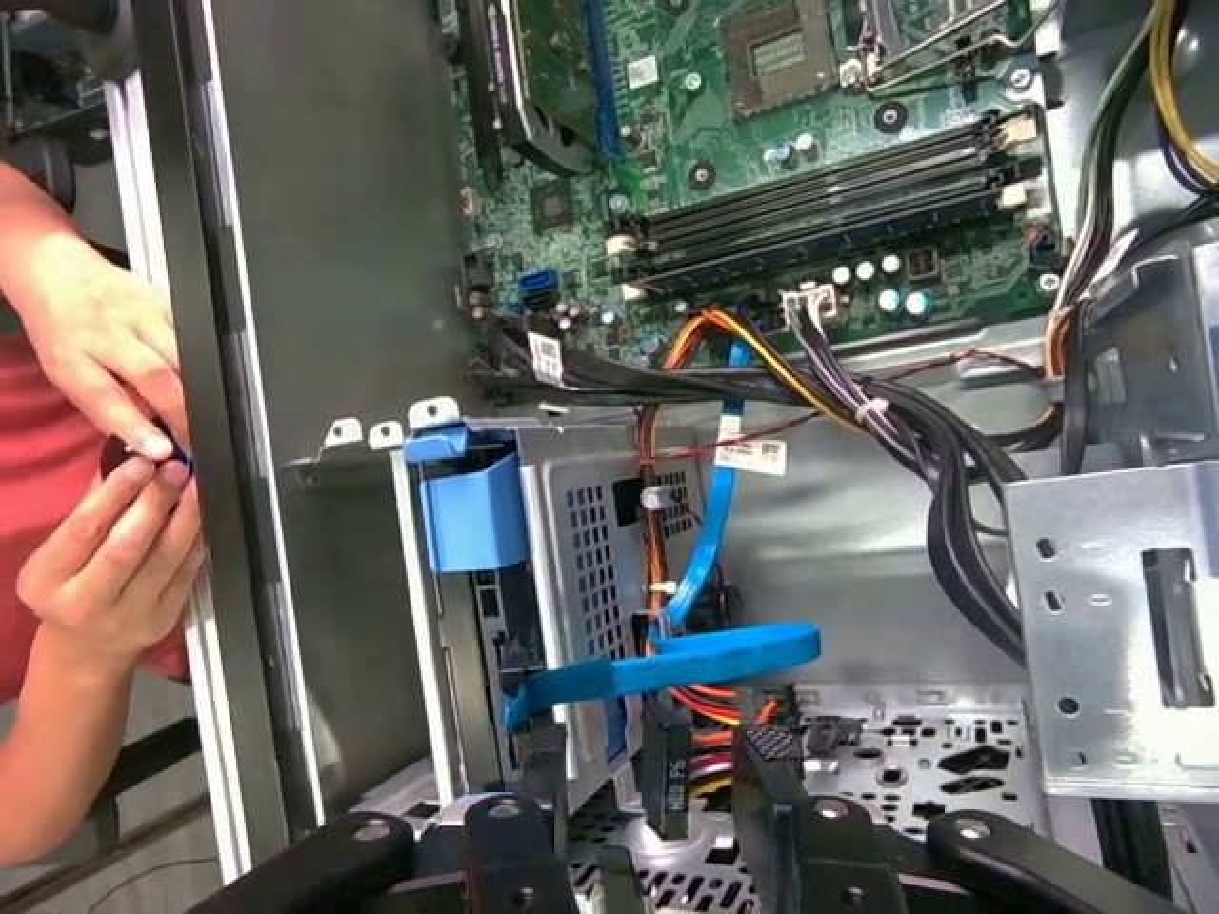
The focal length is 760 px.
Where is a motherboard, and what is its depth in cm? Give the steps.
Position in the image: (675, 157)
Edges: (463, 182), (1046, 182)
Span in pixels = 1046 - 463 = 583 px
Real span: about 25.0 cm
Distance from the camera = focal length * real span / span in pixels = 760 * 25.0 / 583 = 32.6 cm
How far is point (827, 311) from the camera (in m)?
0.279
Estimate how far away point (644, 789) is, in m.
0.161
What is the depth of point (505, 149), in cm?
35.6
